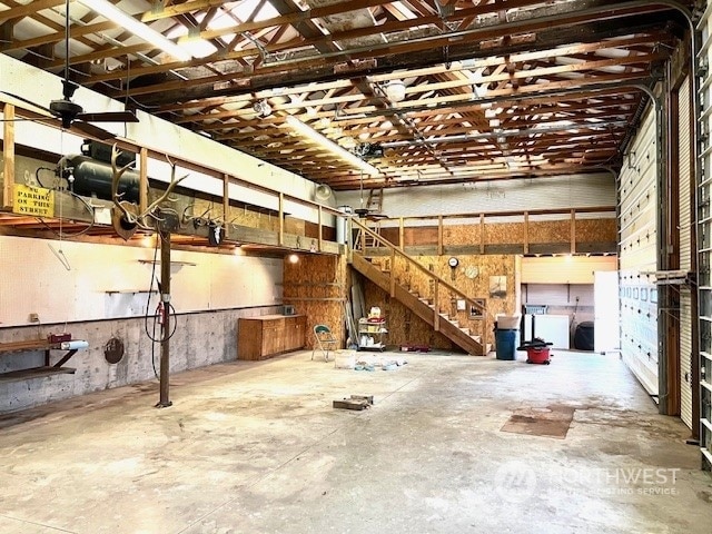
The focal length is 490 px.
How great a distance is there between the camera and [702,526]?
124 inches

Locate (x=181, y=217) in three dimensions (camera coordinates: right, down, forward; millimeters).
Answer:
(-2324, -661, 6531)

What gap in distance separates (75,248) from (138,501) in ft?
14.8

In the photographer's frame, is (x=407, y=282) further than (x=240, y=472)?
Yes

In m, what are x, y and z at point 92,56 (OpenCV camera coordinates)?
(-3.27, -2.62, 6.08)

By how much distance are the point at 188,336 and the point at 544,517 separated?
720 cm

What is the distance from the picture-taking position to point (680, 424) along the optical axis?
550 centimetres

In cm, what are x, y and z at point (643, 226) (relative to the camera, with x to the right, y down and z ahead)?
(445, -63, 758)

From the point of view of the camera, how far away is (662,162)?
20.0ft

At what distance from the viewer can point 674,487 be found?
12.4 ft

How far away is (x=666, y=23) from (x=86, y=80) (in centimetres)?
721

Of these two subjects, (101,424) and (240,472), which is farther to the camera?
(101,424)

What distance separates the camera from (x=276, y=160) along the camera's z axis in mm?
11305

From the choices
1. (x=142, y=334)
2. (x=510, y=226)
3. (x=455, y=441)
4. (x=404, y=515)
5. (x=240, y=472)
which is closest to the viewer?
(x=404, y=515)

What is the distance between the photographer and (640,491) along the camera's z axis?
3705 mm

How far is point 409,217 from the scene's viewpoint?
12.9 m

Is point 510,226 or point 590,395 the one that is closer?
point 590,395

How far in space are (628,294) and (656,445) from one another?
215 inches

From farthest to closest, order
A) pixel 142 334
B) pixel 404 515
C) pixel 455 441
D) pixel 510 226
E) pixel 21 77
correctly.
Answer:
pixel 510 226 > pixel 142 334 > pixel 21 77 > pixel 455 441 > pixel 404 515

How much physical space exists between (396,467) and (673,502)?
204cm

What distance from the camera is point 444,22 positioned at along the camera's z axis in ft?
17.2

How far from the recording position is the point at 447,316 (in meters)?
11.5

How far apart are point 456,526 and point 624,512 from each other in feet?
3.98
